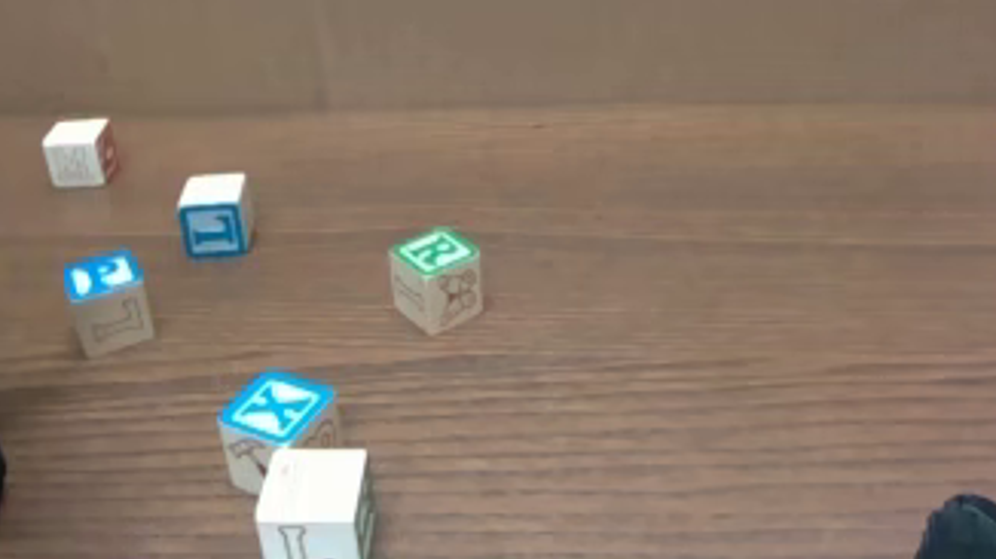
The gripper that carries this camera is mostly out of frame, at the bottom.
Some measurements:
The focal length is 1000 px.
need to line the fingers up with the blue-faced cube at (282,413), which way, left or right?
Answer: Easy: left.
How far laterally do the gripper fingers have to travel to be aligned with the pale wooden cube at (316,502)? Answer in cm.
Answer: 4.0 cm to the left or so.
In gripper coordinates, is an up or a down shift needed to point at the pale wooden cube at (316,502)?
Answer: For pointing at the pale wooden cube at (316,502), the required vertical shift in the end effector's frame is down.
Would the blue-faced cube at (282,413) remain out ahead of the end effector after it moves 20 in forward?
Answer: no
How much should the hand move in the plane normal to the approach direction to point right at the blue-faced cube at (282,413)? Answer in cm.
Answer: In the gripper's own frame, pointing the fingers straight at the blue-faced cube at (282,413) calls for a shift of 5.7 cm to the left and 13.9 cm down.
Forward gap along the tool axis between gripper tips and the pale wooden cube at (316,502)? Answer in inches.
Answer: The pale wooden cube at (316,502) is 6.3 in ahead.
